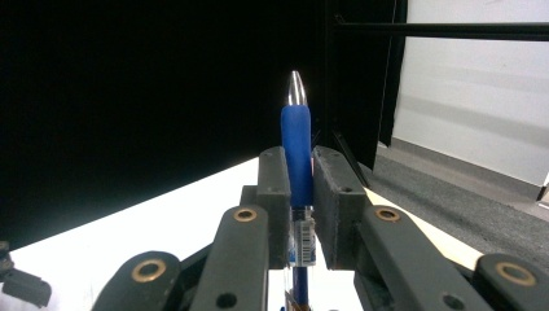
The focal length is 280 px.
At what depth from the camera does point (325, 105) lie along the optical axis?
134.6 centimetres

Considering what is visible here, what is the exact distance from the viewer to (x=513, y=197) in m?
1.297

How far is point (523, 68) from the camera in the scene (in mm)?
1142

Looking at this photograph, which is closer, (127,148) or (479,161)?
(127,148)

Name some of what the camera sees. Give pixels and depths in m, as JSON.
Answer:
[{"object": "blue pen", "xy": [297, 152], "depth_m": 0.096}]

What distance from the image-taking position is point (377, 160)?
1699 mm

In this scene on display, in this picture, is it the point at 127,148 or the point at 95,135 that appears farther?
the point at 127,148

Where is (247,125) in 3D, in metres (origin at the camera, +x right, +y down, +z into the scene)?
(-0.111, -0.128, 1.209)

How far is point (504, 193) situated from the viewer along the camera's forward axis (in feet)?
4.341

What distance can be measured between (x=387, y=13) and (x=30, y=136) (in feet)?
4.375

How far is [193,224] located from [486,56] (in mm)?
1444

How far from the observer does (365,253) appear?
6.9 centimetres

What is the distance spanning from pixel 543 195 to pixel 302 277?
5.457ft

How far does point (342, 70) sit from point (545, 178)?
3.243ft

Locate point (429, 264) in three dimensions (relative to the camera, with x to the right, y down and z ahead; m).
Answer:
(0.029, 0.020, 0.052)

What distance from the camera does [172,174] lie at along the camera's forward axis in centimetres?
109.9

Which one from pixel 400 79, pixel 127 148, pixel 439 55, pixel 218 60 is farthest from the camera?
pixel 400 79

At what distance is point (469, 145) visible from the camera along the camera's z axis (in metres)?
1.418
